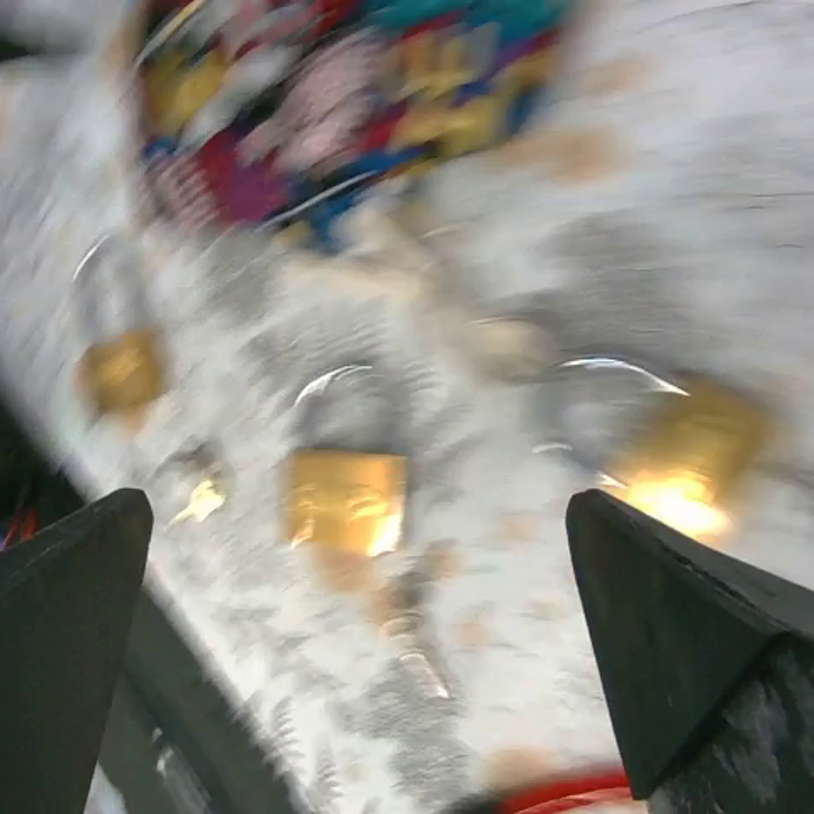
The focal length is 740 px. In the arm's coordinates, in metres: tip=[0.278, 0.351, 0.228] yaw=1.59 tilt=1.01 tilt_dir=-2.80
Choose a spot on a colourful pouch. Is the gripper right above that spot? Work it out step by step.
Colourful pouch: pixel (312, 97)
Where the gripper would land: (576, 478)
Error right in the picture ≈ -0.117 m
Error up in the picture ≈ 0.192 m
Picture right, in the arm's axes = (cos(yaw), sin(yaw)) = (cos(1.59), sin(1.59)) = (-0.019, 1.000)
Picture up, in the arm's axes = (-sin(yaw), cos(yaw)) = (-1.000, -0.019)
Move = error right × picture right + error up × picture up = -0.117 × (-0.019, 1.000) + 0.192 × (-1.000, -0.019) = (-0.190, -0.121) m
New position = tip + move = (0.278, 0.351) + (-0.190, -0.121) = (0.088, 0.230) m
Distance to move = √((-0.190)² + (-0.121)²) = 0.225 m
Lined up (within 0.02 m)? 0.225 ≥ 0.02, so no
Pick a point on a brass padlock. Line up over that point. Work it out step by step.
Brass padlock: pixel (348, 482)
Where the gripper would land: (576, 478)
Error right in the picture ≈ -0.114 m
Error up in the picture ≈ -0.003 m
Picture right, in the arm's axes = (cos(yaw), sin(yaw)) = (cos(1.59), sin(1.59)) = (-0.019, 1.000)
Picture up, in the arm's axes = (-sin(yaw), cos(yaw)) = (-1.000, -0.019)
Move = error right × picture right + error up × picture up = -0.114 × (-0.019, 1.000) + (-0.003) × (-1.000, -0.019) = (0.005, -0.114) m
New position = tip + move = (0.278, 0.351) + (0.005, -0.114) = (0.283, 0.237) m
Distance to move = √(0.005² + (-0.114)²) = 0.114 m
Lined up before moving (within 0.02 m)? 0.114 ≥ 0.02, so no
